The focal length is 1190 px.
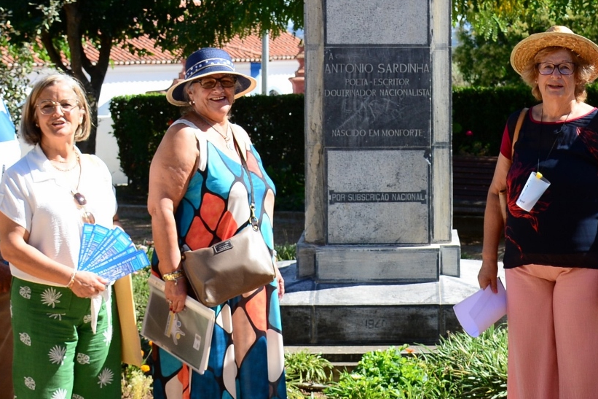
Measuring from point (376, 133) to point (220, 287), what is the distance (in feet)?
8.73

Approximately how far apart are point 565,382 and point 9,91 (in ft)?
18.7

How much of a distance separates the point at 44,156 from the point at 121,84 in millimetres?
41539

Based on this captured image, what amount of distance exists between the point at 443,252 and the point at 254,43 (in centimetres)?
4333

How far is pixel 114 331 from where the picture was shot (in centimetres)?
460

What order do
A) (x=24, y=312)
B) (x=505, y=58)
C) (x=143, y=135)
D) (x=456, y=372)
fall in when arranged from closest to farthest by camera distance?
1. (x=24, y=312)
2. (x=456, y=372)
3. (x=143, y=135)
4. (x=505, y=58)

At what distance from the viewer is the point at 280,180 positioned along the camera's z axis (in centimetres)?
1619

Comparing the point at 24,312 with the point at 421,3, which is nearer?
the point at 24,312

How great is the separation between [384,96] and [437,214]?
30.7 inches

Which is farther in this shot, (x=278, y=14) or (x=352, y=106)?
(x=278, y=14)

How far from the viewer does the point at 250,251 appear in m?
4.62

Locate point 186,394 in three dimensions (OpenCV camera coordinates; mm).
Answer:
(-442, 775, 4808)

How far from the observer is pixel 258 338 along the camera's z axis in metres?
4.86

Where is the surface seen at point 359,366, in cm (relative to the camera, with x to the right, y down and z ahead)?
(30, 83, 596)

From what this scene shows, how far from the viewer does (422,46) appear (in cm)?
696

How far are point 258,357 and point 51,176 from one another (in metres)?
1.13

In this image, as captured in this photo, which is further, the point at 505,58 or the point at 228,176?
the point at 505,58

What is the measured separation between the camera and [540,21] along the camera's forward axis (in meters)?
24.5

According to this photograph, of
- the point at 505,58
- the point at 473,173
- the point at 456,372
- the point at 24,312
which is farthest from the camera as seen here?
the point at 505,58

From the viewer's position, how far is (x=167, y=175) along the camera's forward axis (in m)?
4.57

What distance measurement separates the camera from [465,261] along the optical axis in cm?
806

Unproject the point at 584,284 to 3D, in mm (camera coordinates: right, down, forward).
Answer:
(1156, 343, 4745)

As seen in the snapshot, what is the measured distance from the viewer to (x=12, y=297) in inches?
176
